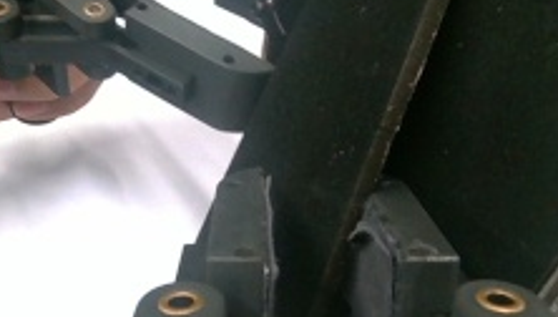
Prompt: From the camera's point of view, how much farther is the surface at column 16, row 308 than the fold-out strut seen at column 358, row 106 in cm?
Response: 10.8cm

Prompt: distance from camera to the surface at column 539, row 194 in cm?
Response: 8.1cm

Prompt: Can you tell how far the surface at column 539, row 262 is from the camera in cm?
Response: 8.1cm

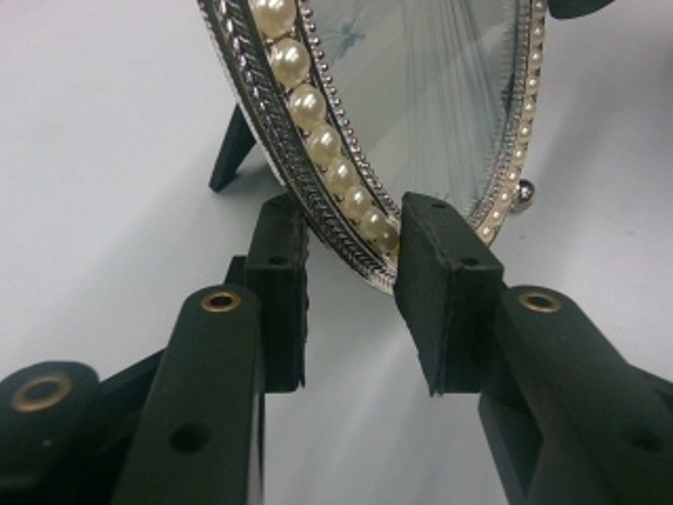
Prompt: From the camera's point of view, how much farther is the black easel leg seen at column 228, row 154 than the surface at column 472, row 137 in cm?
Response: 3.8cm

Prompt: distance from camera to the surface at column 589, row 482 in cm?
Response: 5.0cm

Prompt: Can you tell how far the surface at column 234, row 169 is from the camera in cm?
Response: 18.9cm

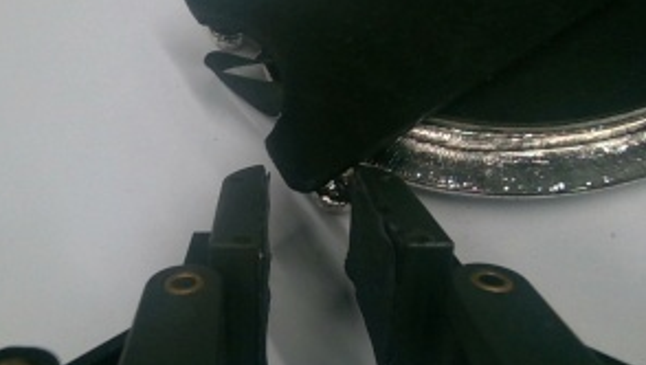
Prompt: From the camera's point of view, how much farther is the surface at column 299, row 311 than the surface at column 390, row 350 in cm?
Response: 3.3cm

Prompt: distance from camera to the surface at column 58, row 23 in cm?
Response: 13.7cm

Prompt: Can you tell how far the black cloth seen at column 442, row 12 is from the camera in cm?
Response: 13.3cm

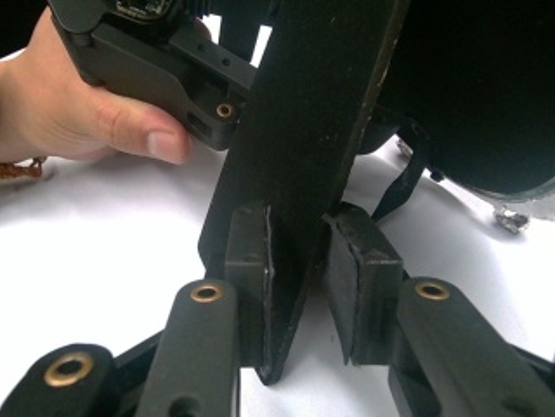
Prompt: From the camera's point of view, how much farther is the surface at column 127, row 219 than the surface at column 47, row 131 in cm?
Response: 2.9cm

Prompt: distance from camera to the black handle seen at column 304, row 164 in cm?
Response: 9.4cm

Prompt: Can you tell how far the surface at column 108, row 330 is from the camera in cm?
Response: 15.4cm

